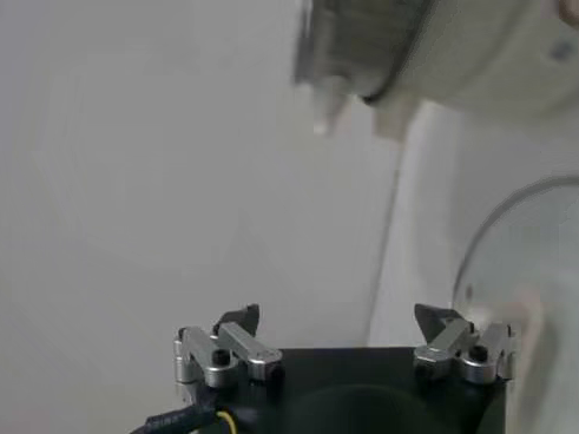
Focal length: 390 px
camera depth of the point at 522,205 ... 13.1 in
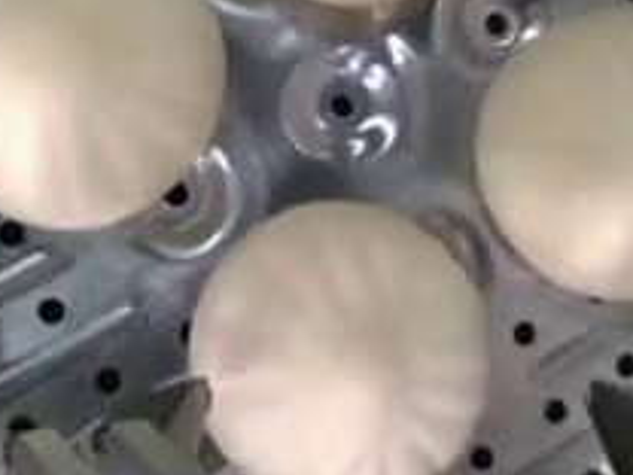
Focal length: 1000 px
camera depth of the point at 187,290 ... 10.6 in
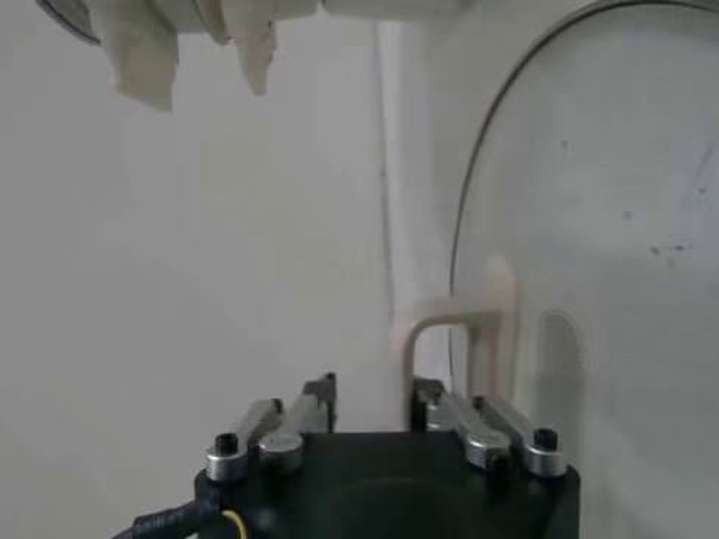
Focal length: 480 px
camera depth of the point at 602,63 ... 6.5 in
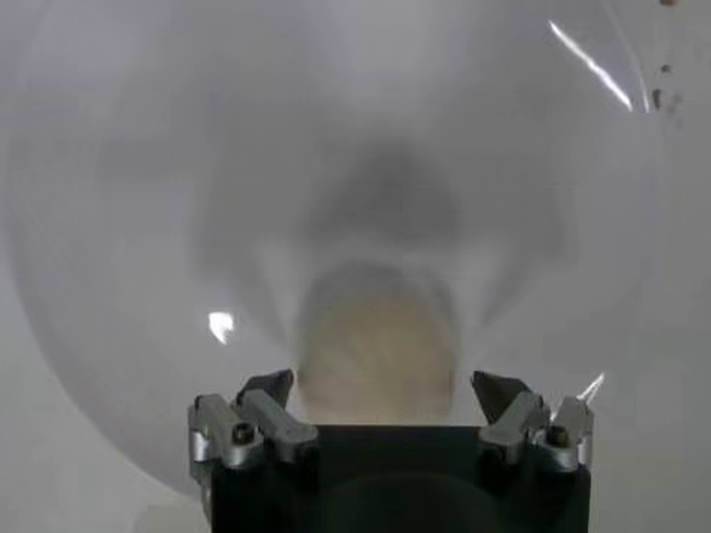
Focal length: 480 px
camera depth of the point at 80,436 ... 9.7 in
